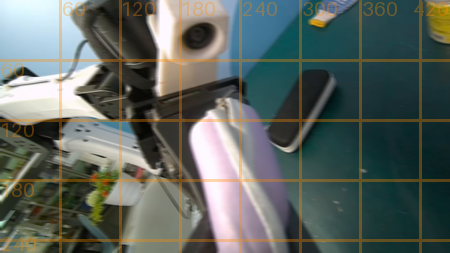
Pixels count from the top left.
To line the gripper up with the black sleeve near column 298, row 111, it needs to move 104 mm to the right.
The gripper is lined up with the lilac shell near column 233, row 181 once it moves 5 mm to the left and 37 mm up.
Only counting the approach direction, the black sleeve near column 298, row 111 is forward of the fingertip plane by 253 mm.
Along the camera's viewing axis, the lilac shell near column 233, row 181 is 65 mm out.
